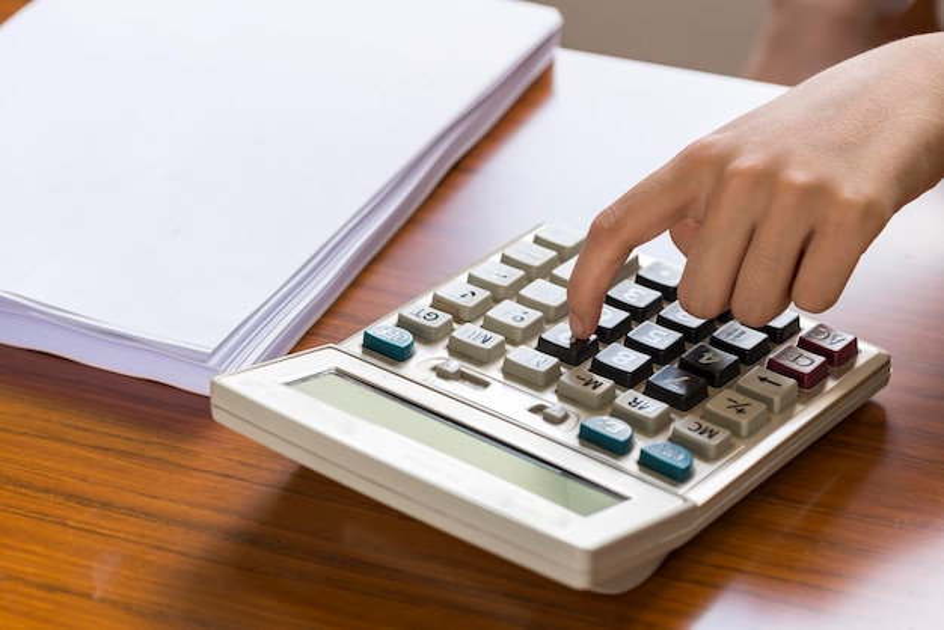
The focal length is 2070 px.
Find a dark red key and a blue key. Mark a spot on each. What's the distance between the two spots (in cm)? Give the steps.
Dark red key: pixel (830, 344), depth ≈ 69.7 cm
Blue key: pixel (608, 433), depth ≈ 64.2 cm
Difference in the image plane ≈ 8.3 cm
Depth difference = 69.7 - 64.2 = 5.5 cm
Straight-line distance = √(difference in the image plane² + depth difference²) = √(8.3² + 5.5²) = 10.0 cm
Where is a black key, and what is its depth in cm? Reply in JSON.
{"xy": [567, 345], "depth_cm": 68.8}
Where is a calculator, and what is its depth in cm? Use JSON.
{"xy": [555, 410], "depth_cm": 66.0}
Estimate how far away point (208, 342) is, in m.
0.704
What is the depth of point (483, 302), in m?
0.716
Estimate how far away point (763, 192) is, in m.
0.688
